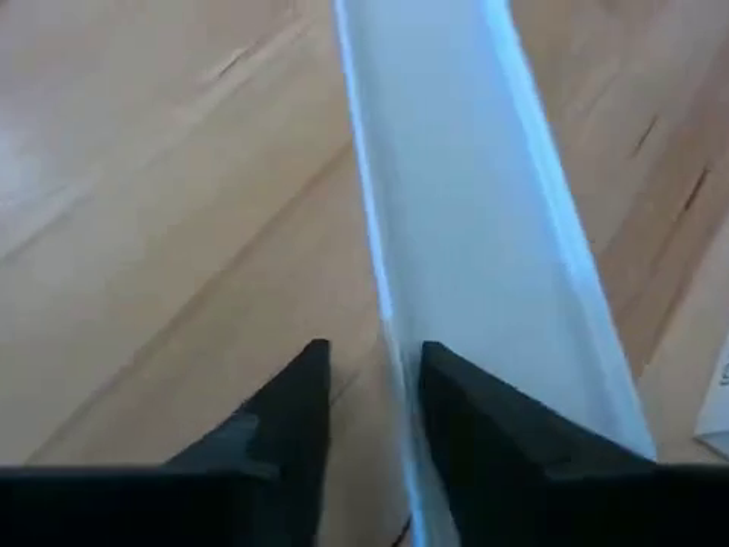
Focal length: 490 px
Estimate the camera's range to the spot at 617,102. Approximately 0.148 metres.
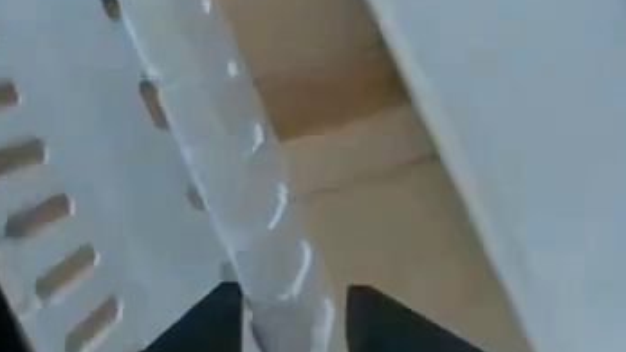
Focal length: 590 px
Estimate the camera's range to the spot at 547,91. Approximately 0.151 metres.
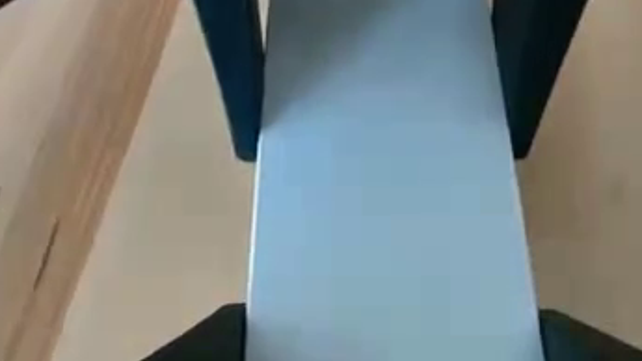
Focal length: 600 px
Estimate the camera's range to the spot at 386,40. Approximately 0.130 metres.
